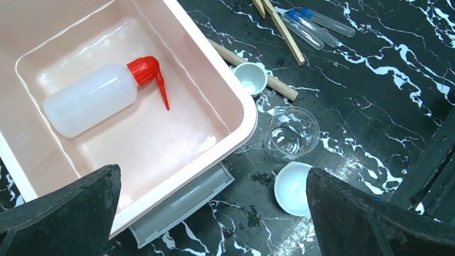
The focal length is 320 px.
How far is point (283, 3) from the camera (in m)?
0.472
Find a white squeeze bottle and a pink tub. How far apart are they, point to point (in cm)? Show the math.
White squeeze bottle: at (92, 99), depth ≈ 38.6 cm
Pink tub: at (222, 74), depth ≈ 29.1 cm
Offset in the image plane ≈ 15.8 cm
Depth offset = 38.6 − 29.1 = 9.5 cm
Straight-line distance = √(offset in the image plane² + depth offset²) = √(15.8² + 9.5²) = 18.4 cm
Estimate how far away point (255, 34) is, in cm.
46.1
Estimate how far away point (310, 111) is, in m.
0.433
